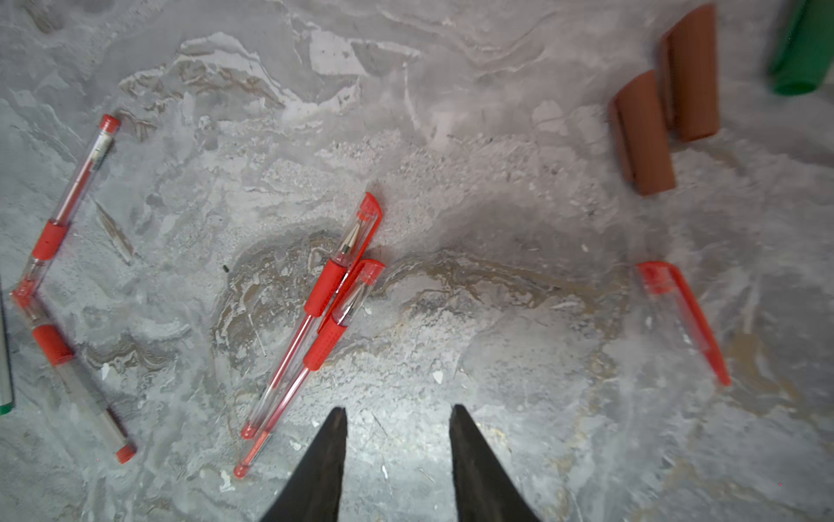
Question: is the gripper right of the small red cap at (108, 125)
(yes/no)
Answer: yes

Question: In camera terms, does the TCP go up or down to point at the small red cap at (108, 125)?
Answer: up

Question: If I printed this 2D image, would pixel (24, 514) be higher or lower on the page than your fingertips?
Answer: lower

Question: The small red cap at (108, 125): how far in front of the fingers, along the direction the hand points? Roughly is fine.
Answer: 14 centimetres

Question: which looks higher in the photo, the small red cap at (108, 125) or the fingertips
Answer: the small red cap at (108, 125)

